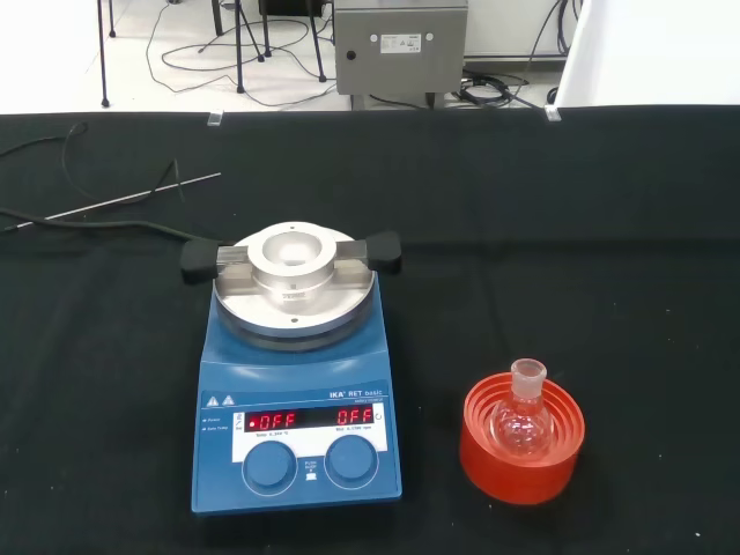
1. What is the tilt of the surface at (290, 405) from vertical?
76 deg
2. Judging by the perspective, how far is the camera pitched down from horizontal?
40 deg
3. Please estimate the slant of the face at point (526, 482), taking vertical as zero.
2 deg
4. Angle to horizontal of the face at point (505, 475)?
89 deg
